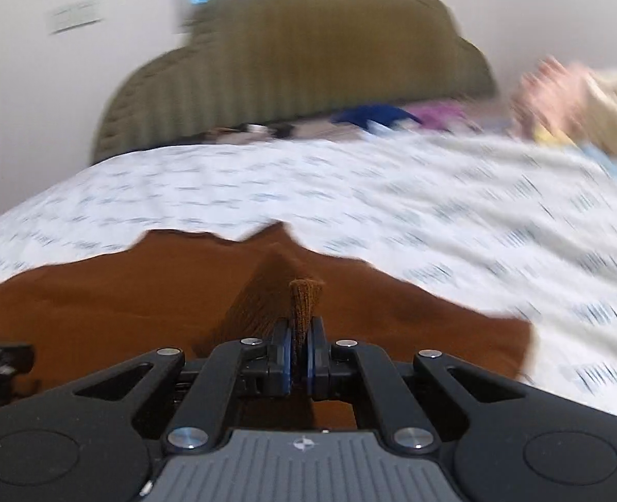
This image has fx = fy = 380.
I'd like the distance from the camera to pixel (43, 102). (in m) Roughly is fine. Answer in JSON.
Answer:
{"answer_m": 0.98}
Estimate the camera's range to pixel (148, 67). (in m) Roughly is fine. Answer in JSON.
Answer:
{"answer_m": 1.10}
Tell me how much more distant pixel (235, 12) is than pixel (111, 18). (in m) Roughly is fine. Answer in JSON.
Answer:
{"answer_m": 0.17}
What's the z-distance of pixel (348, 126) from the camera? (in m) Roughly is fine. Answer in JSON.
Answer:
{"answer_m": 1.21}
